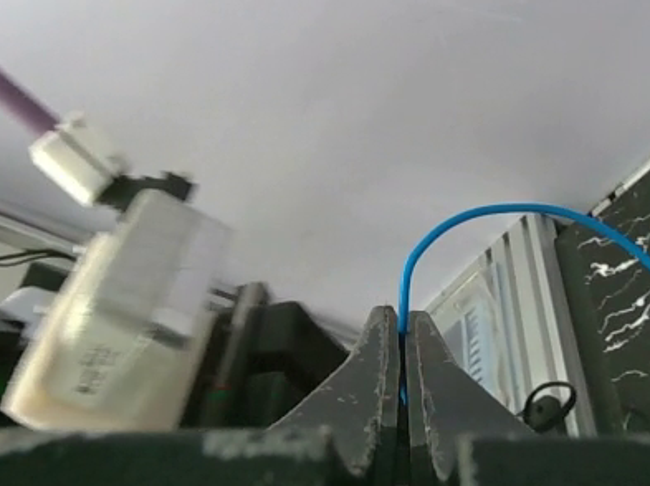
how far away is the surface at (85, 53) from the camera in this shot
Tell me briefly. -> Around 578 mm.
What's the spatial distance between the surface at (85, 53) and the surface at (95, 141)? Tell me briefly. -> roughly 455 mm
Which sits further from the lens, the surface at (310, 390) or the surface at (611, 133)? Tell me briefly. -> Farther: the surface at (611, 133)
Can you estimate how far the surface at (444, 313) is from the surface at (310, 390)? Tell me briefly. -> Roughly 550 mm.
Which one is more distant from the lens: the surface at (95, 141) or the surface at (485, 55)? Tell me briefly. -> The surface at (485, 55) is the farther one.
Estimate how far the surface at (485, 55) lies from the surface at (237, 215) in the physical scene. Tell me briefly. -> Roughly 310 mm.
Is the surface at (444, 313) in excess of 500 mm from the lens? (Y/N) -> Y
